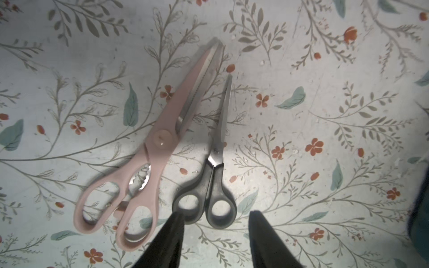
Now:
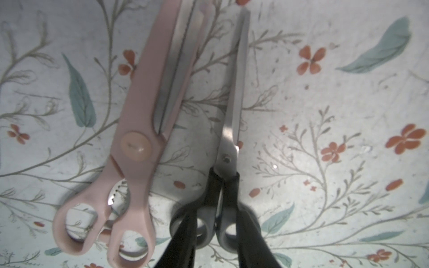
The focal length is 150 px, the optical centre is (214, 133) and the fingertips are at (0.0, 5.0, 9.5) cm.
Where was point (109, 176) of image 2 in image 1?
[138, 159]
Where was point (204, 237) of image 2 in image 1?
[195, 215]
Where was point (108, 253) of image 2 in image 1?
[117, 230]
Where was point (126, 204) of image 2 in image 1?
[141, 186]
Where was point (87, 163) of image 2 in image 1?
[121, 152]
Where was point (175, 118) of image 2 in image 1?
[188, 124]
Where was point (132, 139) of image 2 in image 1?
[162, 133]
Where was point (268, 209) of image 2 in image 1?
[242, 193]
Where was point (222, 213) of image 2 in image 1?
[211, 194]
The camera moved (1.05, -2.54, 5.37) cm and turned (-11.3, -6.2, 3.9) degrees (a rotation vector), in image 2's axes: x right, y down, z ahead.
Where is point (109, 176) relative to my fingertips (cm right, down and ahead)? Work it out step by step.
Same point in image 1: (138, 159)
Lens distortion: small
Without the rotation = (138, 159) rotated by (11.3, 6.2, -3.9) degrees = (159, 133)
Shift in x = 159 - 109 = 50 px
Pixels from centre = 159 - 214 = -55 px
Depth = (focal length * move right - pixels from centre * move ahead) / shift = (150 * 1.05 - (-55) * 5.37) / 50 = (157.5 - (-295.35)) / 50 = 452.85 / 50 = 9.1 cm
Right of the camera ≈ -6.3 cm
Down from the camera ≈ 2.4 cm
Offset = (right, down, depth) - fingertips = (-6.3, 2.4, 9.1) - (0.0, 5.0, 9.5) = (-6.3, -2.6, -0.4) cm
Would the fingertips close on that exact spot? no
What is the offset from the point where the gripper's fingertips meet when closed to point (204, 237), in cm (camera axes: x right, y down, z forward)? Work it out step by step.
Same point in image 1: (195, 215)
Lens distortion: small
Without the rotation = (195, 215) rotated by (11.3, 6.2, -3.9) degrees = (216, 180)
Shift in y = 180 - 237 = -57 px
Pixels from centre = 180 - 133 = 47 px
Depth = (focal length * move down - pixels from centre * move ahead) / shift = (150 * (-2.54) - 47 * 5.37) / (-57) = (-381 - 252.39) / (-57) = -633.39 / (-57) = 11.1 cm
Right of the camera ≈ -0.8 cm
Down from the camera ≈ 7.2 cm
Offset = (right, down, depth) - fingertips = (-0.8, 7.2, 11.1) - (0.0, 5.0, 9.5) = (-0.8, 2.2, 1.6) cm
Would the fingertips close on that exact spot? no
